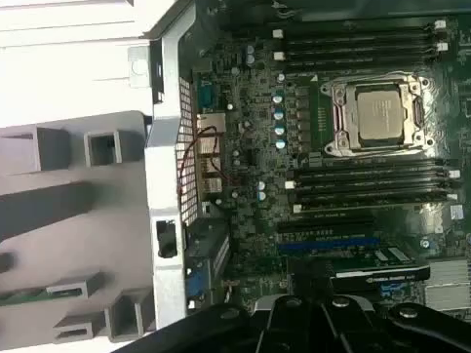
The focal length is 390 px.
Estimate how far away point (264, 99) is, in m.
0.357
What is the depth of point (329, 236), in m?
0.354
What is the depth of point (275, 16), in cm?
34.0
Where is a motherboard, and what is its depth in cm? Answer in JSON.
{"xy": [361, 152], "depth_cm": 35.5}
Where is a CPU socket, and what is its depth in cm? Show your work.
Location: (378, 113)
Edge pixels: (332, 117), (423, 111)
Size in the image = sqrt((423 - 332)^2 + (117 - 111)^2) = 91 px
True size: about 8.4 cm
Depth = focal length * true size / size in the image = 390 * 8.4 / 91 = 36.0 cm
